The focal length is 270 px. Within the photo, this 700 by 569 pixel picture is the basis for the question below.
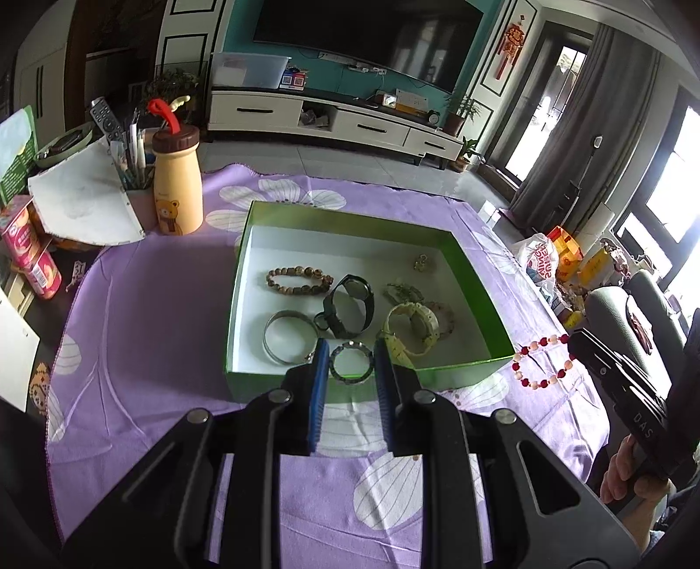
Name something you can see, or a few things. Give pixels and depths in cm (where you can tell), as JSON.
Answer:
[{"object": "wooden bead bracelet", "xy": [300, 279]}, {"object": "red-and-white bead bracelet", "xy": [545, 363]}, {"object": "green box", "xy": [477, 279], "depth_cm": 31.0}, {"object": "small metal ring", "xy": [351, 367]}, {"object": "table", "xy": [145, 332], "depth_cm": 21.0}]

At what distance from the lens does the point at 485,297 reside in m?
0.294

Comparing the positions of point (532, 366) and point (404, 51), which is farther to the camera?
point (404, 51)

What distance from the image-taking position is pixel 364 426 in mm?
223

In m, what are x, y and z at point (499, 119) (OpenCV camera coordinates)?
(1.606, -1.694, 2.197)

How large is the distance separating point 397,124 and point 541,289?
1.518 meters

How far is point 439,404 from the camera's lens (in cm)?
7.4

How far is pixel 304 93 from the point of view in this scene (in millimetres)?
1446

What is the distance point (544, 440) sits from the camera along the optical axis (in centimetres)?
24.3

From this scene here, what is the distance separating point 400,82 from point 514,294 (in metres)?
2.075

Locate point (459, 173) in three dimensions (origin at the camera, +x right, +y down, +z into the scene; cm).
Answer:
(109.9, -104.5, 241.1)

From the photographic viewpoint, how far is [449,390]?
27.3cm

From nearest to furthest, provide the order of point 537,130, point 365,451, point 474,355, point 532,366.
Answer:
point 365,451
point 474,355
point 532,366
point 537,130

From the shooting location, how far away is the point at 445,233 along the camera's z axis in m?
0.367

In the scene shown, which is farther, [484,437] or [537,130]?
[537,130]

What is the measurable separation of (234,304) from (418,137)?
2.131 meters

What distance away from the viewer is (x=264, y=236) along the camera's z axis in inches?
12.76

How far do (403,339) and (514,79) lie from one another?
306.5cm
